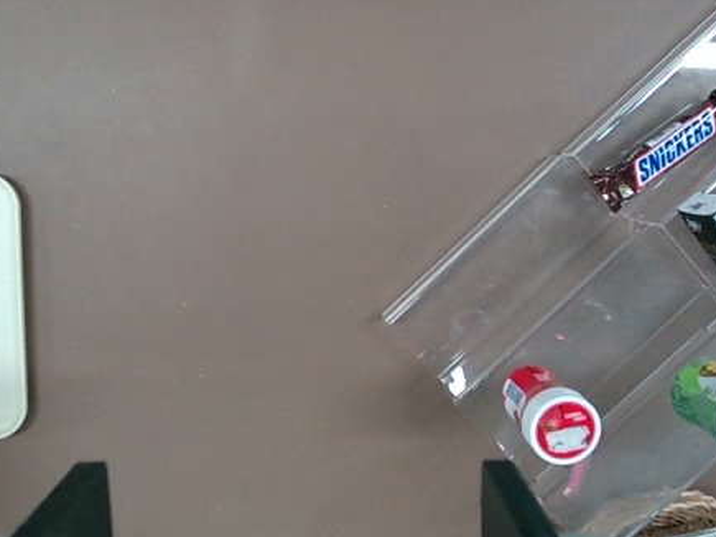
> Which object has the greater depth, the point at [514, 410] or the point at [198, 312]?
point at [198, 312]
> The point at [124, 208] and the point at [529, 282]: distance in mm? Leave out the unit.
385
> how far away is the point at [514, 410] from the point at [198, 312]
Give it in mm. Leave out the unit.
302
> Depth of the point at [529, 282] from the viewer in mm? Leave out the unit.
617
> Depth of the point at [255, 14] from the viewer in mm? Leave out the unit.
583
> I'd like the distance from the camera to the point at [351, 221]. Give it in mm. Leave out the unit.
611
